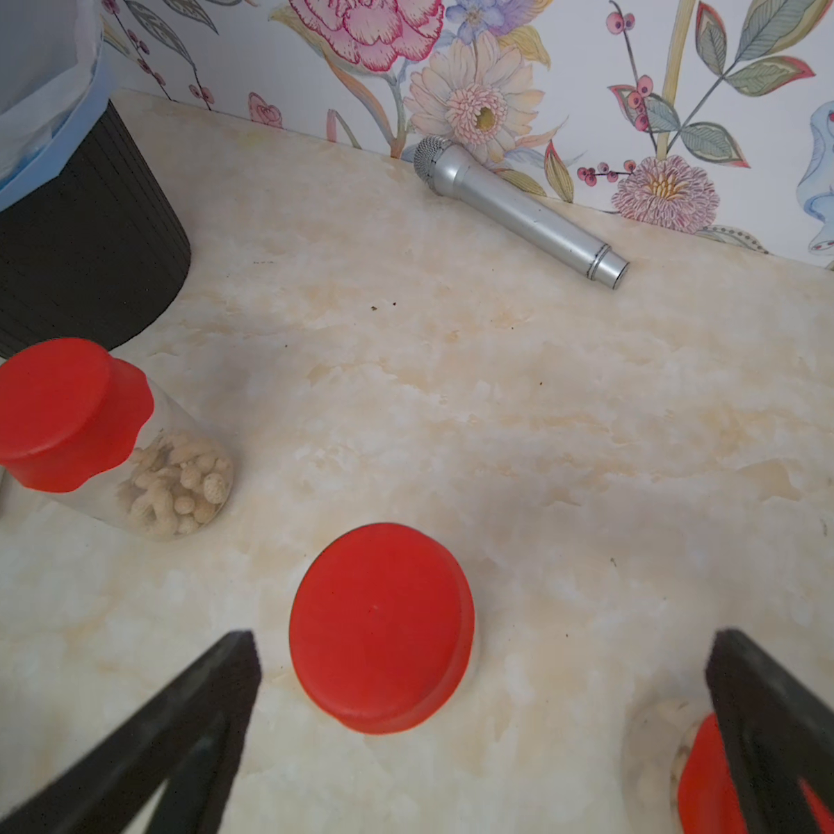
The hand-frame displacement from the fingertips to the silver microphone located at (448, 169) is 35 mm to the left, 73 mm up and 422 mm forward.
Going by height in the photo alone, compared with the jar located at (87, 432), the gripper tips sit lower.
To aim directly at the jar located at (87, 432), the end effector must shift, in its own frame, down.
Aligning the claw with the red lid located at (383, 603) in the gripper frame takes 38 mm to the left and 54 mm down.
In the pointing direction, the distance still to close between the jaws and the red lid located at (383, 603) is 62 mm.
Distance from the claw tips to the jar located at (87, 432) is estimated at 229 mm.
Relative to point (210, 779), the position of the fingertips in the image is higher.
